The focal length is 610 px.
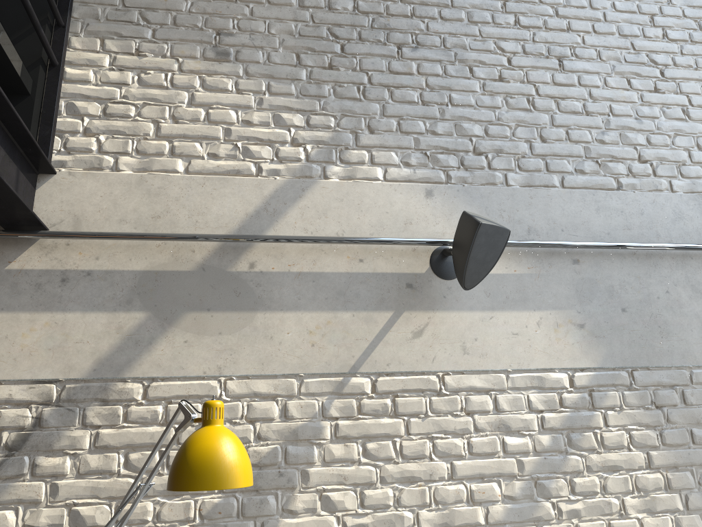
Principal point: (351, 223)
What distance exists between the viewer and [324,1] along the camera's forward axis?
281 cm

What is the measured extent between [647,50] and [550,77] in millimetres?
598

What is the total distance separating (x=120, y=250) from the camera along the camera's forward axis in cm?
226

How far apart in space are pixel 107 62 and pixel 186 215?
750mm

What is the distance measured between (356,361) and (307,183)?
739mm

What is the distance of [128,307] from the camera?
2195 millimetres

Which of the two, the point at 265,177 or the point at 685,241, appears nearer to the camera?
the point at 265,177

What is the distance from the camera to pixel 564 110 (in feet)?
9.33

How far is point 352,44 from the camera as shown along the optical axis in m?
2.75

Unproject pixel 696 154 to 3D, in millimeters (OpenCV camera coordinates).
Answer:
(1648, -330, 2896)

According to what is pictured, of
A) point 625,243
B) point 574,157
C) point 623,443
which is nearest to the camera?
point 623,443

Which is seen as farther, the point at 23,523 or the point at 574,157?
the point at 574,157

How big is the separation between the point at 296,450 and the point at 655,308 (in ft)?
5.30

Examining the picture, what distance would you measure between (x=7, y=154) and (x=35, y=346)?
66cm

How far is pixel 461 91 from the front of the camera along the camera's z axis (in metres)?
2.78

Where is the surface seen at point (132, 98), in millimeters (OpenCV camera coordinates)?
(-888, -510, 2468)

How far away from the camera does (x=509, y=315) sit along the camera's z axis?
2452 mm

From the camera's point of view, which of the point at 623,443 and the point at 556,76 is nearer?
the point at 623,443

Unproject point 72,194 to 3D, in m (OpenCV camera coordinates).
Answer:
(-1.05, -0.11, 2.29)

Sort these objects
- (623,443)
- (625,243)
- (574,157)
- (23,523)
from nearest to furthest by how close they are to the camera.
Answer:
(23,523)
(623,443)
(625,243)
(574,157)

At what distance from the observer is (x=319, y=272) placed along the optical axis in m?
2.37

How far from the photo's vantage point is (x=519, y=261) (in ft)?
8.33

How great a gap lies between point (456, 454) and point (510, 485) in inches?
9.1
